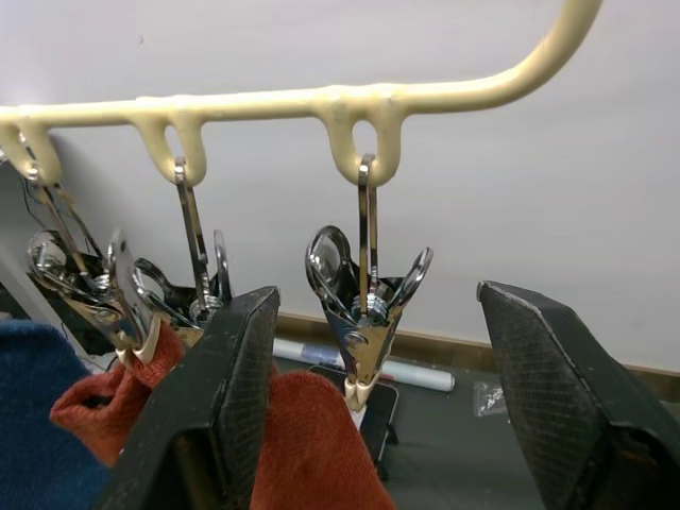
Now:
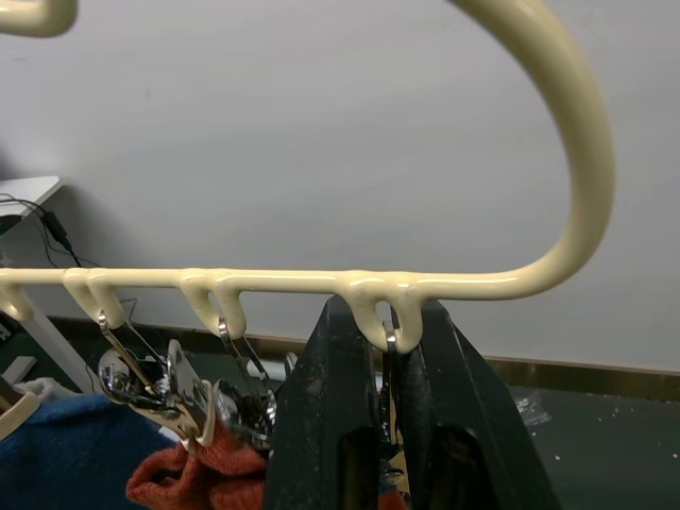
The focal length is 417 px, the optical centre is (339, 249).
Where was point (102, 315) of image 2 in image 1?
on the gripper
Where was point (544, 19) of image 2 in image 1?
out of view
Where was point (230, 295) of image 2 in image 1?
moved
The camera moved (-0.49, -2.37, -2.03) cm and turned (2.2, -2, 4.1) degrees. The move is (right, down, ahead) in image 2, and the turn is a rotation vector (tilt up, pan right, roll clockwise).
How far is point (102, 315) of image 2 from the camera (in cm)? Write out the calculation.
Same point in image 1: it moves with the camera, so can't triangulate
Depth by eye ≈ 9.7 cm
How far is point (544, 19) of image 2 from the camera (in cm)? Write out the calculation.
Same point in image 1: out of view, so can't triangulate
Depth by eye ≈ 5.3 cm
